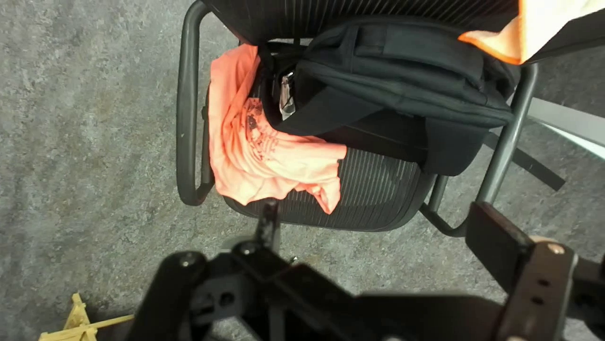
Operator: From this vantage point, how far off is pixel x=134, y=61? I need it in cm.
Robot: 121.4
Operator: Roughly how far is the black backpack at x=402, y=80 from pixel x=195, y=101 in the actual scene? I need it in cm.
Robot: 34.1
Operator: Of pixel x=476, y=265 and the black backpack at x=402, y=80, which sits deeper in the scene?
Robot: pixel x=476, y=265
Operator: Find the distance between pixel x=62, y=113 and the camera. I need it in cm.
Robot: 128.6
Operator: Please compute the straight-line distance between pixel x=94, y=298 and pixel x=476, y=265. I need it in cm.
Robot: 171.9
